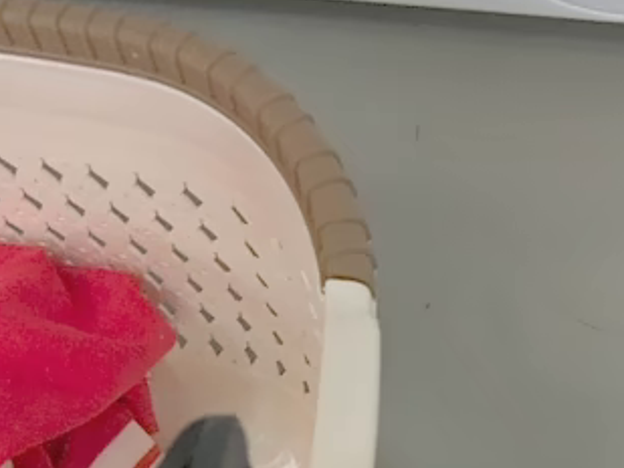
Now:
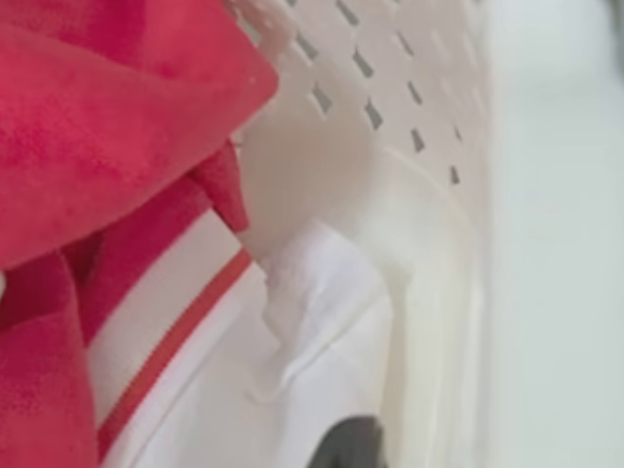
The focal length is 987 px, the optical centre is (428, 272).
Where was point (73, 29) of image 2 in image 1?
[53, 312]
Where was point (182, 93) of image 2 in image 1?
[122, 346]
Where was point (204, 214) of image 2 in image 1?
[129, 424]
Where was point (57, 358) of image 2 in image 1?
out of view
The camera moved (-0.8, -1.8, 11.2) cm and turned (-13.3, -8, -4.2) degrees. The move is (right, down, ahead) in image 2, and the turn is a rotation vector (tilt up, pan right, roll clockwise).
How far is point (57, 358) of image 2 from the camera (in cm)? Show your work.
Same point in image 1: out of view, so can't triangulate
Estimated depth: about 13.8 cm
